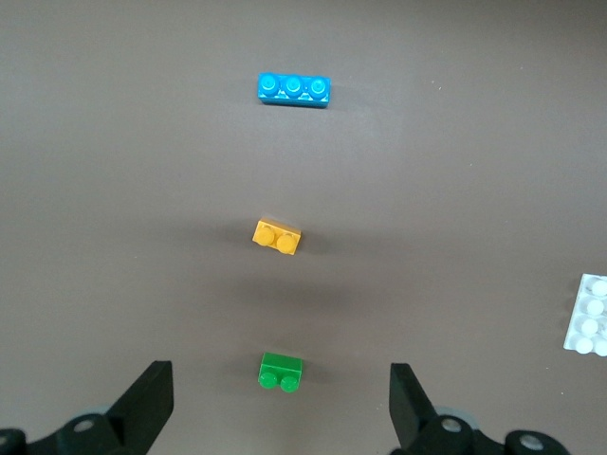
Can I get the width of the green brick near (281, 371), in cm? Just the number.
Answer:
4.6
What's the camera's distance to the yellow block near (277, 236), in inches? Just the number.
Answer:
20.4
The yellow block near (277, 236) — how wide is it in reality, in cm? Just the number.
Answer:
3.7
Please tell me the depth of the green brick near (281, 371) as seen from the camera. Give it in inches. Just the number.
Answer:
21.9
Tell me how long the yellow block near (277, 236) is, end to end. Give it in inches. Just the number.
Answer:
2.5
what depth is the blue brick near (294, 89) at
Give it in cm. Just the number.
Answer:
47.5
